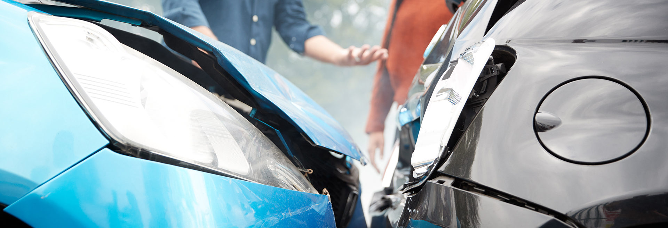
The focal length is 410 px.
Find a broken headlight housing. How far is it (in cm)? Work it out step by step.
Location: (159, 107)
Edges: (29, 20), (315, 193)
Size in pixels = √((315 − 29)² + (193 − 20)²) = 334 px
Actual size ≈ 55.0 cm
Depth = focal length × actual size ÷ size in pixels = 410 × 55.0 ÷ 334 = 67.5 cm
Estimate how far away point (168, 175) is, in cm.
63.5
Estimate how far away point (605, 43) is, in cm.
64.4
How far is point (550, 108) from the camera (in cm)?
64.0
